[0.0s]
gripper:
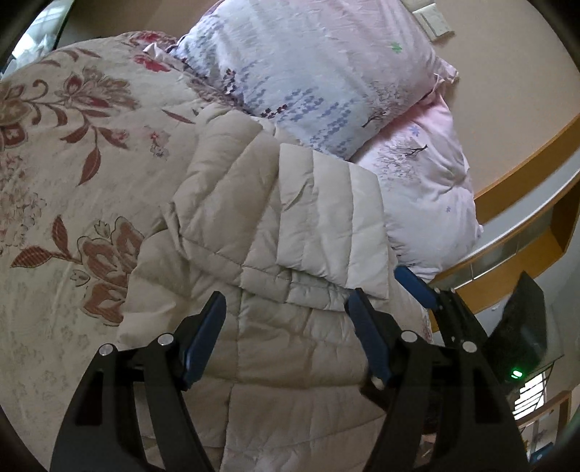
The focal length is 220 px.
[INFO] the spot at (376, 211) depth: 20 cm
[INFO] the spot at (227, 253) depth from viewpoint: 14 cm
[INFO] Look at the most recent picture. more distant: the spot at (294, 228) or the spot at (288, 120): the spot at (288, 120)
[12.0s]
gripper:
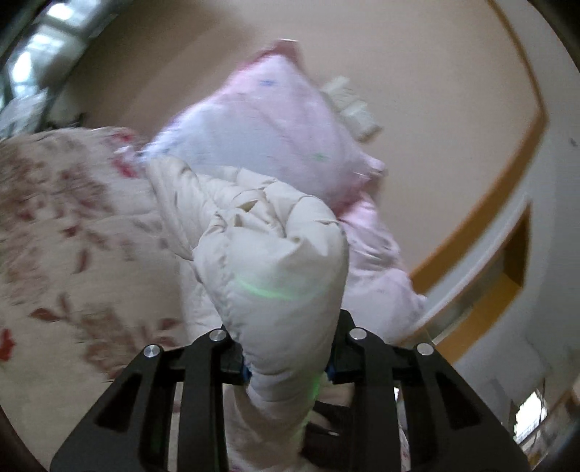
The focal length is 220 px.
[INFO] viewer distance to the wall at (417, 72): 47 cm
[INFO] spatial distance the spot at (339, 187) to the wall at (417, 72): 49 cm
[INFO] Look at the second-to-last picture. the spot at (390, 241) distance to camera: 47 cm
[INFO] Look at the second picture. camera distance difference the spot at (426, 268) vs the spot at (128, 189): 45 cm
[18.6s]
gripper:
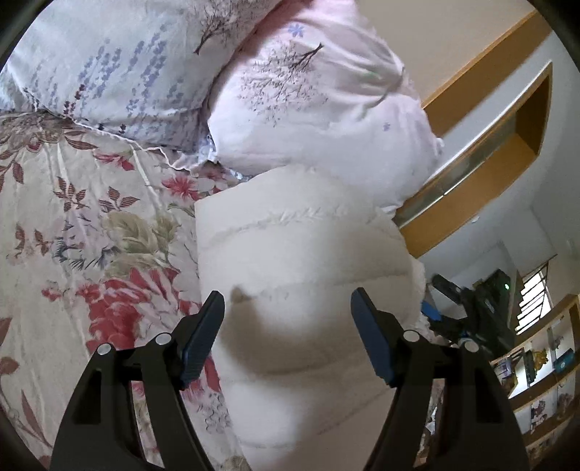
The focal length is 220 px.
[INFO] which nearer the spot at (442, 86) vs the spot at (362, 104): the spot at (362, 104)
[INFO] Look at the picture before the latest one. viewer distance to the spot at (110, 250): 19 cm
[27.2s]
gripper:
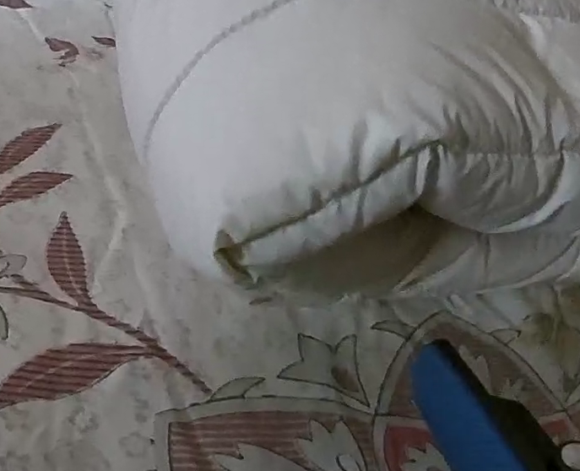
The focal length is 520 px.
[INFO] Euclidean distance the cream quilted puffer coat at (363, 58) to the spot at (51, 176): 13 cm
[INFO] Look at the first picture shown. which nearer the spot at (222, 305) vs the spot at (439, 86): the spot at (222, 305)
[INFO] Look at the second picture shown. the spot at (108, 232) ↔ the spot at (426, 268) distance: 92 cm
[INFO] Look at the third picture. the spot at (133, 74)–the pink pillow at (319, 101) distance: 24 cm
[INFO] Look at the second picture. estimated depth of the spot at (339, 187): 49 cm
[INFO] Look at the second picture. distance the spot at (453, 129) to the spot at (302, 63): 54 cm
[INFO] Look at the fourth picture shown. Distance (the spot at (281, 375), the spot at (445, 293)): 6 cm
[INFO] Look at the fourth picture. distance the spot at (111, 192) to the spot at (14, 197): 3 cm
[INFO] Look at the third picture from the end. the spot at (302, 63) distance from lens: 45 cm
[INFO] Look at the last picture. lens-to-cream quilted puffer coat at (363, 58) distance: 9 cm
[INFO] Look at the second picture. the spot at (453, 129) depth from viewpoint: 55 cm
